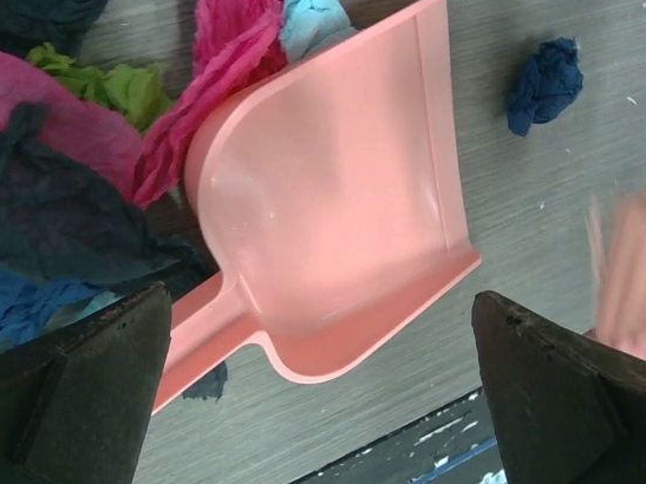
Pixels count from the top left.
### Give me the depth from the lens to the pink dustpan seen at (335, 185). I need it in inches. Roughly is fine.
Maybe 9in.

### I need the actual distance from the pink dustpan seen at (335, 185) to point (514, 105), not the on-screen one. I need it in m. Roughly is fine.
Somewhere around 0.09m.

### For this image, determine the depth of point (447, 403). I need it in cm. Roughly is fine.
Somewhere near 34cm.

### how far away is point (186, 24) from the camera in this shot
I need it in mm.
Maybe 166mm.

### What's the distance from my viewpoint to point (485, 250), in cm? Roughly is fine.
It's about 28cm away.

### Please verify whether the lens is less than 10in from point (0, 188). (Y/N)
Y.

